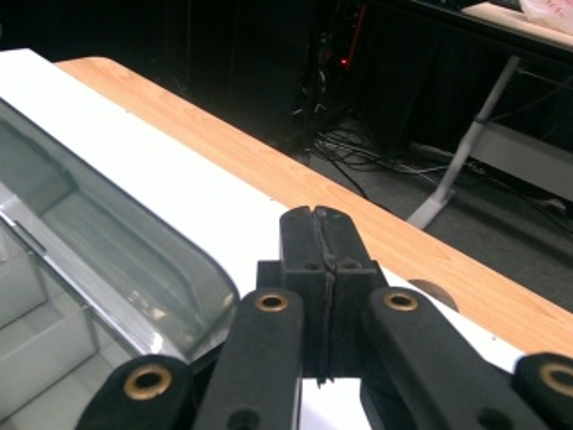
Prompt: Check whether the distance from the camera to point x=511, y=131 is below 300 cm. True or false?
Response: true

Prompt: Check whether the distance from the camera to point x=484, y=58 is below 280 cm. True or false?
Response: true

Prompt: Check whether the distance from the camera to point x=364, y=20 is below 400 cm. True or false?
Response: true

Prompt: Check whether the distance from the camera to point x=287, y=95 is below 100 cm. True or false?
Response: false

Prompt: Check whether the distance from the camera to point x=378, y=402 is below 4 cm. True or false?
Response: false

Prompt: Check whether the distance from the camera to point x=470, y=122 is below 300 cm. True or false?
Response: true

